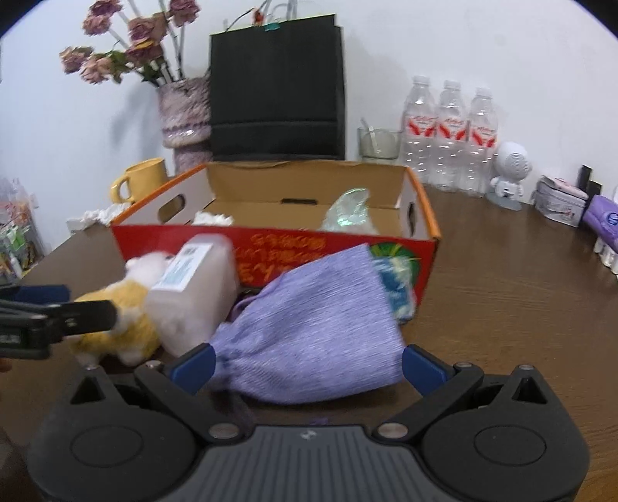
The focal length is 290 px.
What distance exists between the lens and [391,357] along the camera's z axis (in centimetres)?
17.4

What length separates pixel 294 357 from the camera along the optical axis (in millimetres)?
188

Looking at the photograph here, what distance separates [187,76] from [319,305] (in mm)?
686

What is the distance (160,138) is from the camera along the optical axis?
0.65m

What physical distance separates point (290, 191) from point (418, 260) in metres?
0.28

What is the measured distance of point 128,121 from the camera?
0.63m

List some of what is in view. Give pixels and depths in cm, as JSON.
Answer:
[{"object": "limp purple pouch", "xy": [313, 332], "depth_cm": 19.4}]

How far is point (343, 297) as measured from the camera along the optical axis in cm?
19.6

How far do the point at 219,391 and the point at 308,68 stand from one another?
483 mm

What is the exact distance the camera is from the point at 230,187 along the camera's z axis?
0.45 metres

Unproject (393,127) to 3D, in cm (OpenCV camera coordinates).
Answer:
(17.0, -31.4, 51.6)

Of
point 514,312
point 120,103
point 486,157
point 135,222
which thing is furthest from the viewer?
point 120,103

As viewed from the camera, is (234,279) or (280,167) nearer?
(234,279)

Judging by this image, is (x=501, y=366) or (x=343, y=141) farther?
(x=343, y=141)

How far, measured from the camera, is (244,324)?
186mm

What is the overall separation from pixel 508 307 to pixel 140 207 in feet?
1.43

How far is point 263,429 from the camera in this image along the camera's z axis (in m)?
0.06

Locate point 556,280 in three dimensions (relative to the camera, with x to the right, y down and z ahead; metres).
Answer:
(0.324, 0.002, 0.276)
